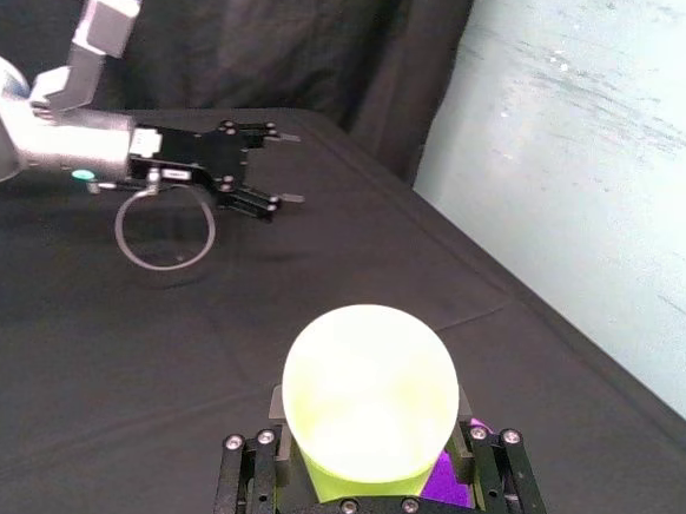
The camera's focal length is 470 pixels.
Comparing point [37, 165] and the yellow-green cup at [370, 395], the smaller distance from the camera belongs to the yellow-green cup at [370, 395].
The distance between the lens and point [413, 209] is 64.6 cm.
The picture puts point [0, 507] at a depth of 26.7 cm.
